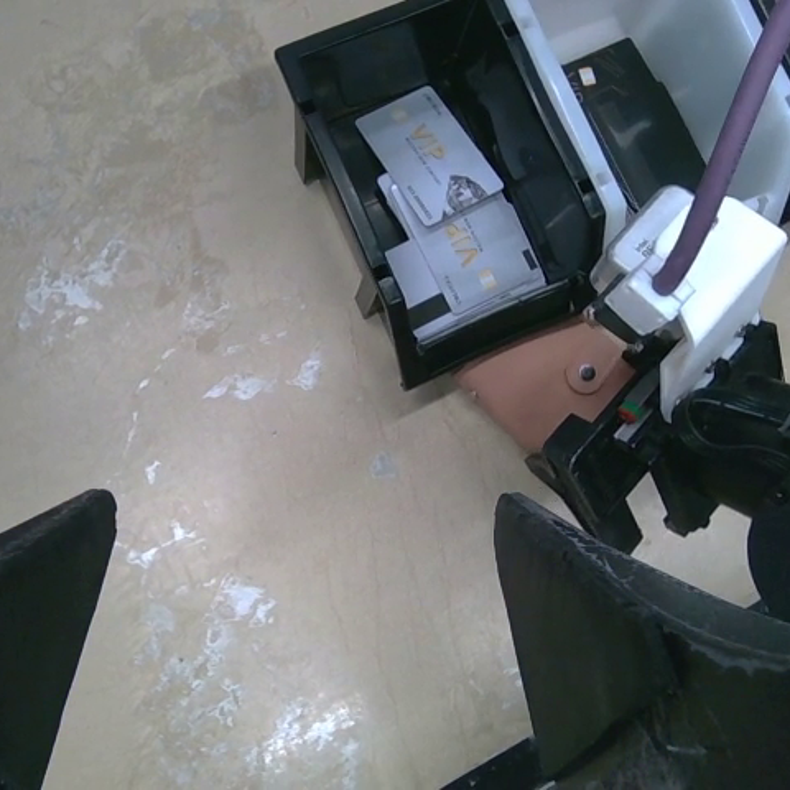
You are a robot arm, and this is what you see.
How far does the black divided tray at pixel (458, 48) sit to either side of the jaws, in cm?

right 7.8

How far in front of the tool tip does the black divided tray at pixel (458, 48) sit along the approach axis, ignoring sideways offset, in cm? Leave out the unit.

31.5

